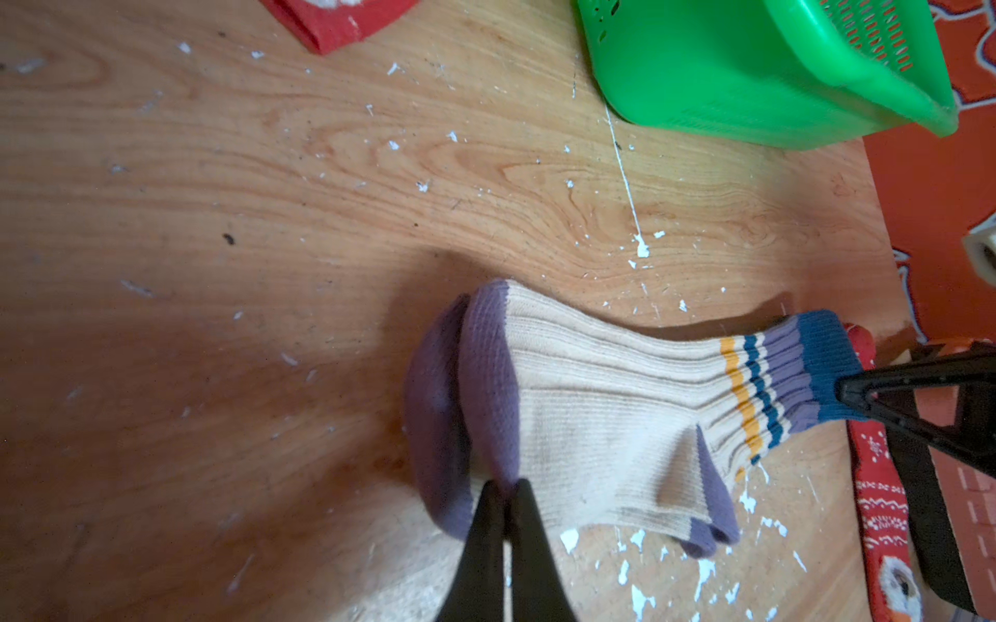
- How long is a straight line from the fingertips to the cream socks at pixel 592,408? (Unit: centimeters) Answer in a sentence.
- Distance from the claw tips to the cream socks at pixel 592,408 is estimated at 6.3 cm.
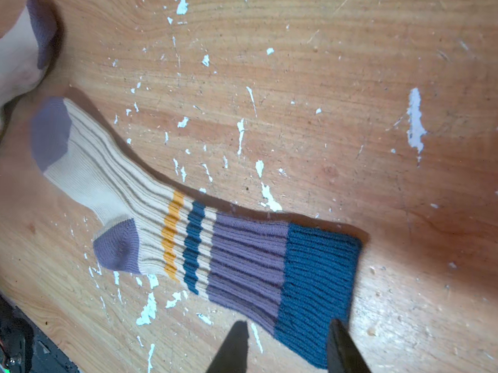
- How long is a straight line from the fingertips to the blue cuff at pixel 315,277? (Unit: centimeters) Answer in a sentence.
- Distance from the claw tips to the blue cuff at pixel 315,277 is estimated at 5.6 cm.
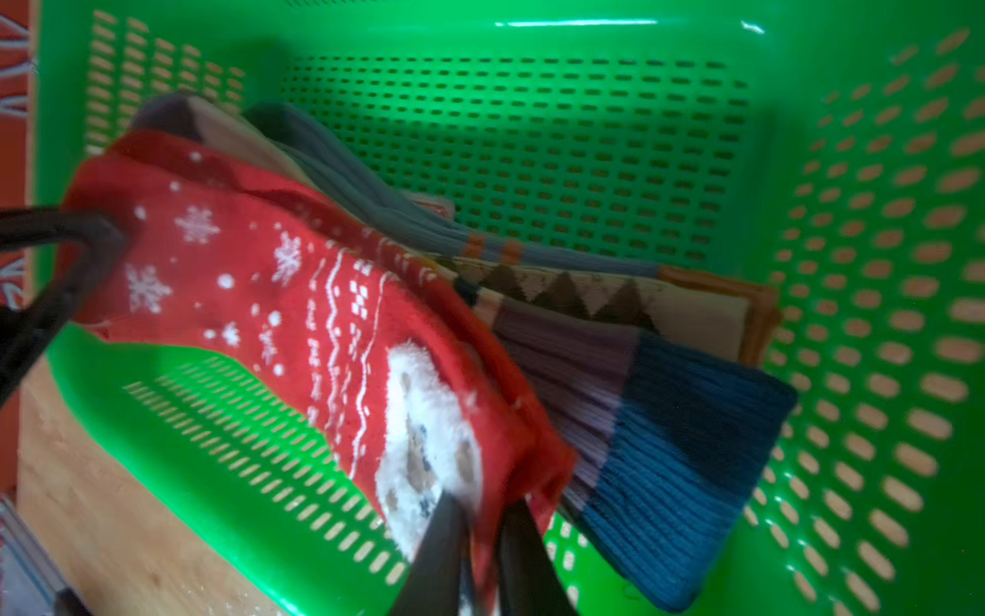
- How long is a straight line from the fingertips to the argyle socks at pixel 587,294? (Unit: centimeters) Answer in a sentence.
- Distance from the claw tips to the argyle socks at pixel 587,294 is estimated at 7.6 cm.
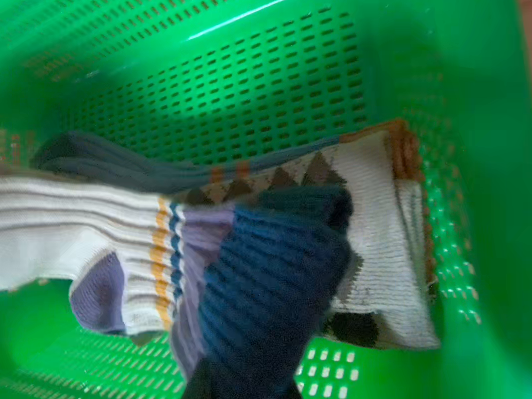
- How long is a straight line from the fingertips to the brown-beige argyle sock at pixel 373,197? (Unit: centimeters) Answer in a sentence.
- Distance from the claw tips to the brown-beige argyle sock at pixel 373,197 is estimated at 9.3 cm.
